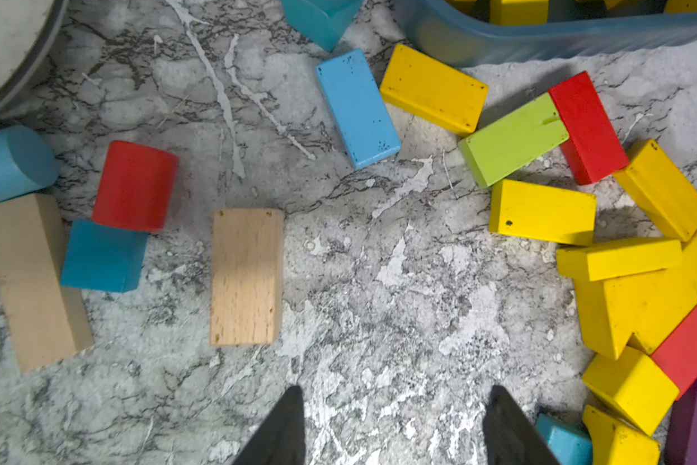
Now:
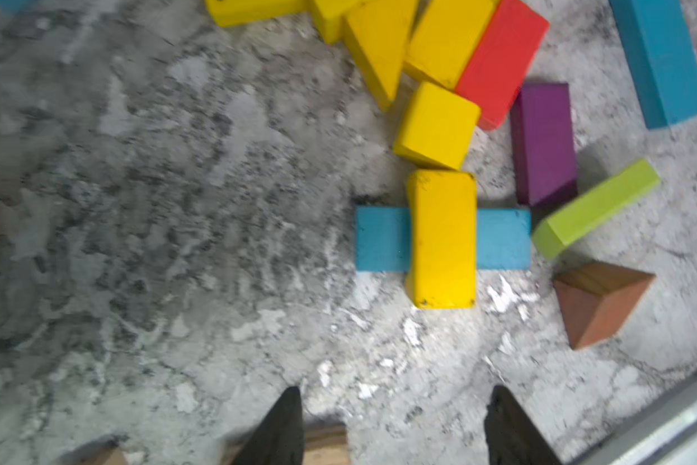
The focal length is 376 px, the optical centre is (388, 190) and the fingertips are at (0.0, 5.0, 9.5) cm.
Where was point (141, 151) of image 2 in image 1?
[399, 305]
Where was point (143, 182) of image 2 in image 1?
[392, 329]
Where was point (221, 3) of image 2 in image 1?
[508, 227]
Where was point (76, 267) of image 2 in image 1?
[319, 379]
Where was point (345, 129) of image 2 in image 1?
[551, 345]
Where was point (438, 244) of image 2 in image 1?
out of view
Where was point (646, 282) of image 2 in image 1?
out of view
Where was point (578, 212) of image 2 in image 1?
out of view
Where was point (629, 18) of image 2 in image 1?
out of view
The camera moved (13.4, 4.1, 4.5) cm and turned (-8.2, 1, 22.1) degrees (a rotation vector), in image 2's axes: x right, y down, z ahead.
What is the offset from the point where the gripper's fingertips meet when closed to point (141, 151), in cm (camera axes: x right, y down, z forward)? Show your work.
Match in image 1: (399, 305)
Lens distortion: small
Without the rotation = (399, 305) rotated by (8.2, -1, -22.1) degrees = (423, 239)
Disparity in x = 423 - 141 = 282 px
Pixels from centre = 423 - 388 = 35 px
Depth = (focal length * move right - pixels from centre * move ahead) / disparity = (376 * 13.4 - 35 * 4.5) / 282 = (5038.4 - 157.5) / 282 = 4880.9 / 282 = 17.3 cm
Right of the camera = (x - centre x) * depth / focal length = (141 - 388) * 17.3 / 376 = -11.4 cm
Down from the camera = (y - centre y) * depth / focal length = (151 - 190) * 17.3 / 376 = -1.8 cm
From the fingertips = (right, down, depth) - fingertips = (-11.4, -1.8, 17.3) - (0.0, 5.0, 9.5) = (-11.4, -6.8, 7.8) cm
If I closed now, would that point be between the fingertips? no
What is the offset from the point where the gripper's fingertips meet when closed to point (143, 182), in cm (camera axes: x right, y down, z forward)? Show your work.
Match in image 1: (392, 329)
Lens distortion: small
Without the rotation = (392, 329) rotated by (8.2, -1, -22.1) degrees = (425, 262)
Disparity in x = 425 - 143 = 282 px
Pixels from centre = 425 - 388 = 37 px
Depth = (focal length * move right - pixels from centre * move ahead) / disparity = (376 * 13.4 - 37 * 4.5) / 282 = (5038.4 - 166.5) / 282 = 4871.9 / 282 = 17.3 cm
Right of the camera = (x - centre x) * depth / focal length = (143 - 388) * 17.3 / 376 = -11.3 cm
Down from the camera = (y - centre y) * depth / focal length = (182 - 190) * 17.3 / 376 = -0.4 cm
From the fingertips = (right, down, depth) - fingertips = (-11.3, -0.4, 17.3) - (0.0, 5.0, 9.5) = (-11.3, -5.4, 7.8) cm
If I closed now, would that point be between the fingertips? no
